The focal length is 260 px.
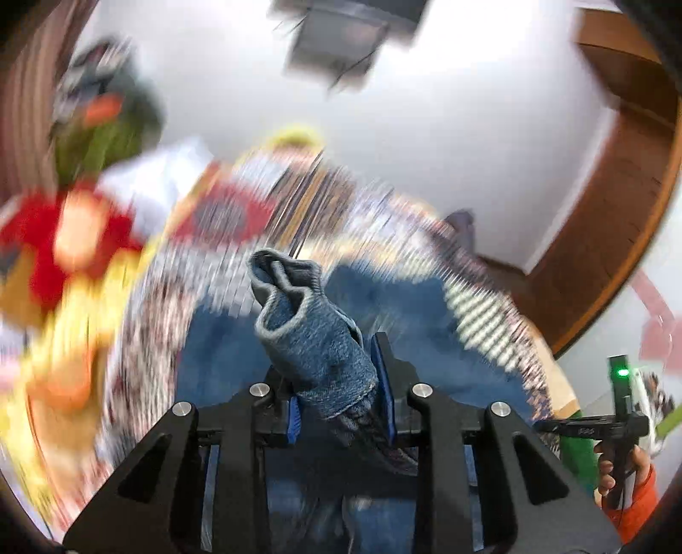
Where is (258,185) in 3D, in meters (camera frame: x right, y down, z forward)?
(-0.190, -0.203, 0.555)

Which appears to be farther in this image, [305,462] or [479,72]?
[479,72]

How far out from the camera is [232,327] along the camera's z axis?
315 millimetres

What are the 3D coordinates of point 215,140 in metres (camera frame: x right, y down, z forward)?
(-0.728, -0.771, 1.243)

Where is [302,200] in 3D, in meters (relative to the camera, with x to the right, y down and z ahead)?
(-0.089, -0.169, 0.576)

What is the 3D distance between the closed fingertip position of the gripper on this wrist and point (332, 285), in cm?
22.6

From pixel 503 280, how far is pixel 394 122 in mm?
1474

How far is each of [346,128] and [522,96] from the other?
46.60 inches

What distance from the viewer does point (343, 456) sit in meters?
0.22

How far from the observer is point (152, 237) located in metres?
0.51

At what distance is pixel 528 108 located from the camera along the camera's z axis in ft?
3.63

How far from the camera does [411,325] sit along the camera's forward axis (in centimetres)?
34.7

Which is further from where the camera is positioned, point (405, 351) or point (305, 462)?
point (405, 351)

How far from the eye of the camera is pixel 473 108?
45.89 inches

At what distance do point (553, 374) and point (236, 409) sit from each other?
583 mm

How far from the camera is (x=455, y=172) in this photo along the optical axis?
145.0cm

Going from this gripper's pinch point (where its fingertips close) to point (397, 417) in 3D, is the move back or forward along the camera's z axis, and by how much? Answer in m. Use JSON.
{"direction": "back", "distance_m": 0.064}

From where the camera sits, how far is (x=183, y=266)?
13.12 inches

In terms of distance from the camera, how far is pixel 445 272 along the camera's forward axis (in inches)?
20.51

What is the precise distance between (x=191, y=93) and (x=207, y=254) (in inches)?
52.48

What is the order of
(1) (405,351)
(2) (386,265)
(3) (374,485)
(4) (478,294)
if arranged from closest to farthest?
1. (3) (374,485)
2. (1) (405,351)
3. (2) (386,265)
4. (4) (478,294)

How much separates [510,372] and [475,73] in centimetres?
153.6

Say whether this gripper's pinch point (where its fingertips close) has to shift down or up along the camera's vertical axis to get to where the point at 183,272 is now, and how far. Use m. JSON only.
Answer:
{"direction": "up", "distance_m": 0.038}

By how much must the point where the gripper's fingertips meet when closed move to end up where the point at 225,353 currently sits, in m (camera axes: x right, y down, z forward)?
(-0.142, 0.062, 0.156)

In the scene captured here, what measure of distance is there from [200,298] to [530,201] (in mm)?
2151

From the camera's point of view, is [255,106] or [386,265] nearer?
[386,265]

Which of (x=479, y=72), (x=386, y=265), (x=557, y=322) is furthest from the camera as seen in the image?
(x=557, y=322)
